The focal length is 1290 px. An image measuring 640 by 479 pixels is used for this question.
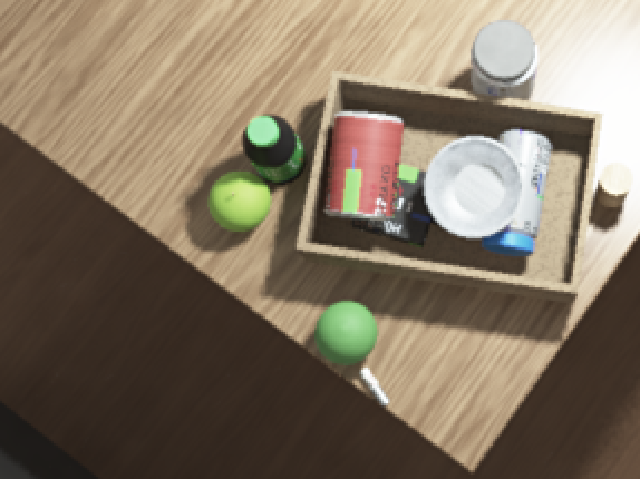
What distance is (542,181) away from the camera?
54.56 inches

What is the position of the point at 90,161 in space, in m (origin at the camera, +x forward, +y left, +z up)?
(1.508, 0.256, 0.090)

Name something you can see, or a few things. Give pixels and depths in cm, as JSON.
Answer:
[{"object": "bottle", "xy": [275, 150], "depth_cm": 137.6}, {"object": "jar", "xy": [505, 61], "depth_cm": 134.3}, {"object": "can", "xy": [364, 165], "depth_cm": 135.0}, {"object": "bowl", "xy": [473, 186], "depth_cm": 138.2}]

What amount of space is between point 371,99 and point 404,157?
7.6 cm

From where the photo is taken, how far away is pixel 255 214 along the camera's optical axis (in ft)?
4.662

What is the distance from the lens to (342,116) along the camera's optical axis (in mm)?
1364

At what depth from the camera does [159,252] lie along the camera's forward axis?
225.9cm

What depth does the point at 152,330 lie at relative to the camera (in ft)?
7.332

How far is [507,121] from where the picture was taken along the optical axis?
144.1cm

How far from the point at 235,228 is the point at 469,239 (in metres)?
0.256

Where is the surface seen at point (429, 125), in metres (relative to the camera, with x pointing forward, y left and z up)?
(1.461, -0.123, 0.129)

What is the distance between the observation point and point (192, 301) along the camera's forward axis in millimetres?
2235

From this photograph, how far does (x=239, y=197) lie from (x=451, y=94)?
9.96 inches

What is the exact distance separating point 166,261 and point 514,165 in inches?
40.21

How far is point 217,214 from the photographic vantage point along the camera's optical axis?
1425 mm
